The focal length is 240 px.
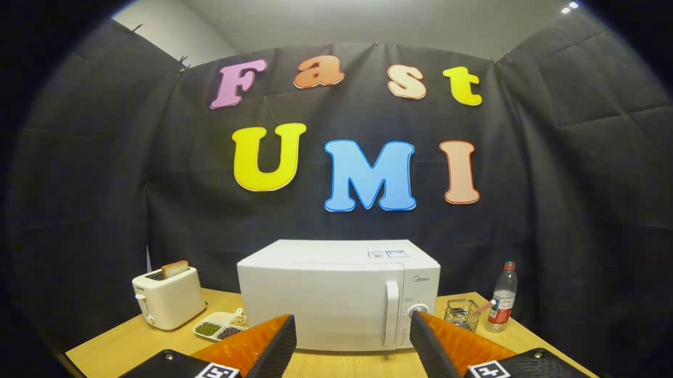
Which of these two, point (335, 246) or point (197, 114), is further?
point (197, 114)

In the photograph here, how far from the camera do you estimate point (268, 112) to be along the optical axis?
0.954m

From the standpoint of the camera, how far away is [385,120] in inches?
36.05

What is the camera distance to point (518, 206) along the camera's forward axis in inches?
29.02

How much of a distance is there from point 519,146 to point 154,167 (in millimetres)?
1606

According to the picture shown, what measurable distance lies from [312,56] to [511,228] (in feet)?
4.099

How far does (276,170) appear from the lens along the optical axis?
2.968 ft

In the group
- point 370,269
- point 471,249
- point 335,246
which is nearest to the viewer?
point 370,269

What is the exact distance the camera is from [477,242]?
79.0cm

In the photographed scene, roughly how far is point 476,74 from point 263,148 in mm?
1089

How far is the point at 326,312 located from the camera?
395 mm

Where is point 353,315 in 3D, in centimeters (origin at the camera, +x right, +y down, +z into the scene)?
(3.0, 27.3, 39.1)

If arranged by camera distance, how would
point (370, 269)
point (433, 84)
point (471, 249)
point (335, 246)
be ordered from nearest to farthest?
1. point (370, 269)
2. point (335, 246)
3. point (471, 249)
4. point (433, 84)

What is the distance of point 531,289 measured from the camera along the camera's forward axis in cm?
58.9

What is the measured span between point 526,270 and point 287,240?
882mm

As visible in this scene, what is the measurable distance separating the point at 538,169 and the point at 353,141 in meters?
0.736

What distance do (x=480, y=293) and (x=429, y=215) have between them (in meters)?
0.431

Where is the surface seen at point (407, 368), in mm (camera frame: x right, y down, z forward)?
(133, 390, 316)

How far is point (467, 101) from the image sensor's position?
907mm

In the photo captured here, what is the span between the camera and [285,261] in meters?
0.438

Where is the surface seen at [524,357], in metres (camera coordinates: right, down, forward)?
(0.075, 0.074, 0.047)

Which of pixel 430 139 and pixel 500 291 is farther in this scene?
pixel 430 139

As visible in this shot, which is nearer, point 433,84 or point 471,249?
point 471,249
